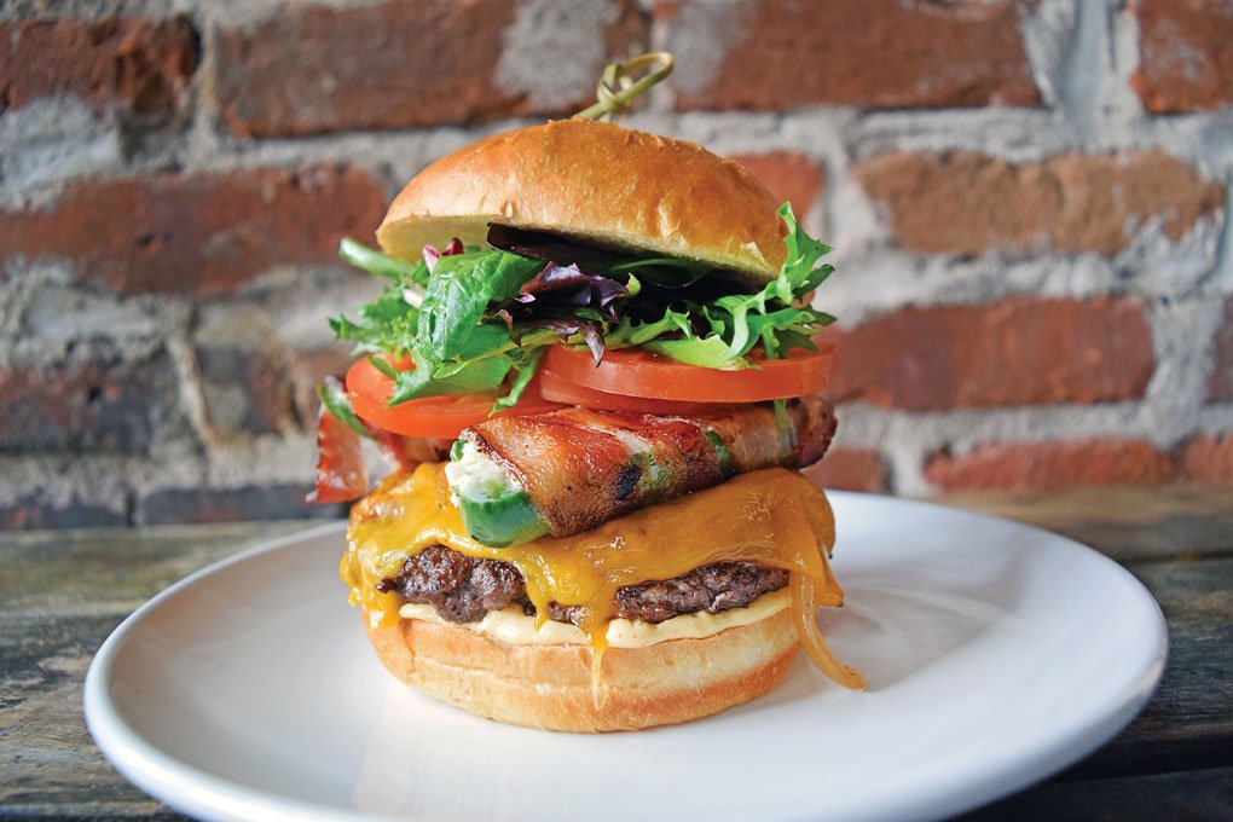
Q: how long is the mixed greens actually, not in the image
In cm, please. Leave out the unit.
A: 12.4
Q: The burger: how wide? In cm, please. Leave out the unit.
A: 12.8
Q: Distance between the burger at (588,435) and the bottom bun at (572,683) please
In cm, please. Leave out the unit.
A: 6.0
